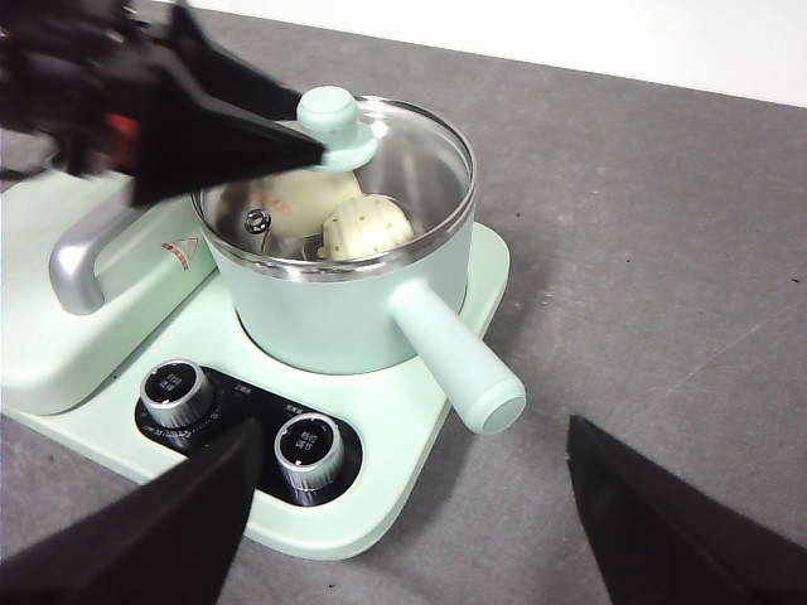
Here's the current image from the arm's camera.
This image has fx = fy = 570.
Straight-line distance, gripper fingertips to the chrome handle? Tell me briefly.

approx 10.5 inches

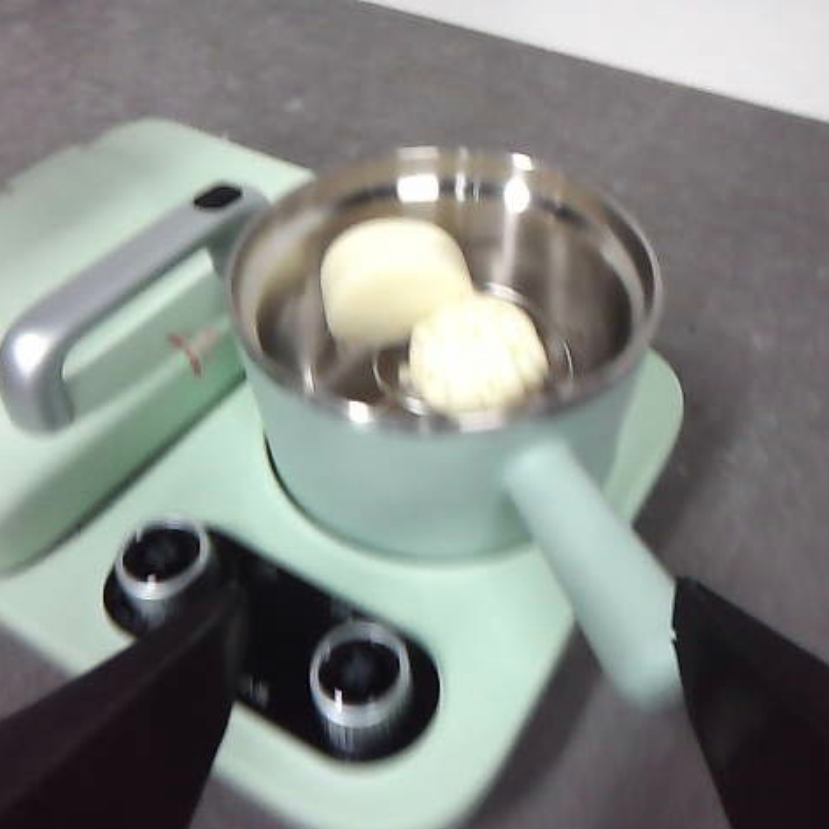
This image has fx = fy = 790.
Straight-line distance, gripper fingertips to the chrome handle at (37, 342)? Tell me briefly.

approx 8.9 inches

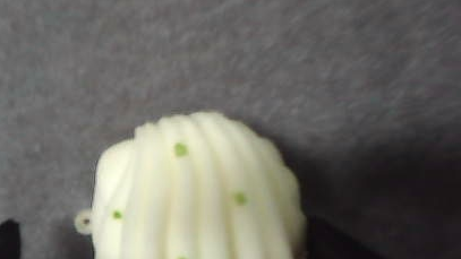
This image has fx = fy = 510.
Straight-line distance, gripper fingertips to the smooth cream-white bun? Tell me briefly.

approx 0.6 inches

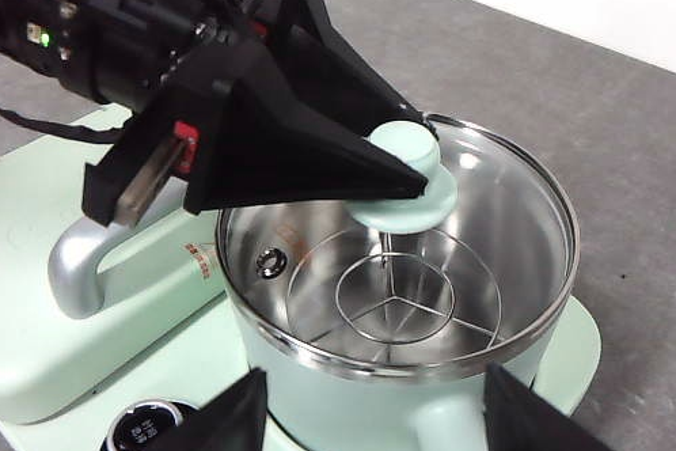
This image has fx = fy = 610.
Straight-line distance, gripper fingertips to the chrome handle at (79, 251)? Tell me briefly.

approx 8.3 inches

